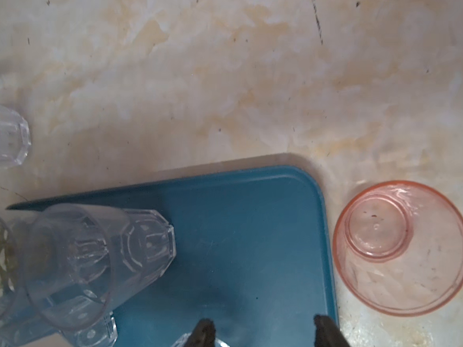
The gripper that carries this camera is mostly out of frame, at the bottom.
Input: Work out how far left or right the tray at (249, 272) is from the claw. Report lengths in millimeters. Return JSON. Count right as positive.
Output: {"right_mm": -12}
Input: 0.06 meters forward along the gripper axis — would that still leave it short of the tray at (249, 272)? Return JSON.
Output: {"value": true}
